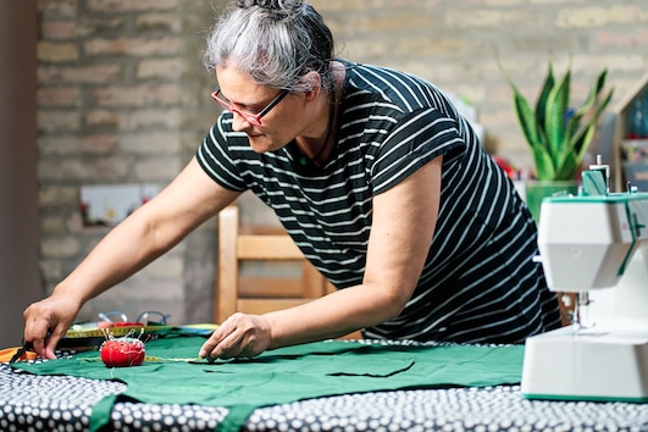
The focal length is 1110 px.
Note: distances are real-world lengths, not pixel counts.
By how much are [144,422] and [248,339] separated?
13.4 inches

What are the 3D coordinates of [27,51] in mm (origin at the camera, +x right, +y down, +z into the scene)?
(-1168, -647, 4382)

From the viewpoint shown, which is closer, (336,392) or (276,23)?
(336,392)

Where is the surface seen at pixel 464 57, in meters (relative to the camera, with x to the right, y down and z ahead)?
(0.56, -0.63, 4.41)

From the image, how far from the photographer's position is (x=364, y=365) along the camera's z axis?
1.78 meters

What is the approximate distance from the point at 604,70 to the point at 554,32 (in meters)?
0.27

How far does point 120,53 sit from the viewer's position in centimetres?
438

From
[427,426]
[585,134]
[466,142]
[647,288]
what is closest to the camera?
[427,426]

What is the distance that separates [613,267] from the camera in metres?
1.57

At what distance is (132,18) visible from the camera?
436cm

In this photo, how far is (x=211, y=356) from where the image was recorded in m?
1.81

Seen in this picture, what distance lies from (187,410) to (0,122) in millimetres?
3018

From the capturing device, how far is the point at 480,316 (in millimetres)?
2213

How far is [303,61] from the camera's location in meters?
1.93

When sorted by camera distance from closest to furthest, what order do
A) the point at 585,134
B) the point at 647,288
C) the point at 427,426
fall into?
1. the point at 427,426
2. the point at 647,288
3. the point at 585,134

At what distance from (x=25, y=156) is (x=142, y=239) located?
7.54 feet

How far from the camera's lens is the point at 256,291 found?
4647mm

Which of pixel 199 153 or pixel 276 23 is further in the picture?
pixel 199 153

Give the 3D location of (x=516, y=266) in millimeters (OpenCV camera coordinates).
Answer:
(390, 102, 2238)

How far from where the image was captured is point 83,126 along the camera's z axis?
14.5 ft

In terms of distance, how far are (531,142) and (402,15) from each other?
80 cm

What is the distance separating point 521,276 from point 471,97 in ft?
7.39

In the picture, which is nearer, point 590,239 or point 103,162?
point 590,239
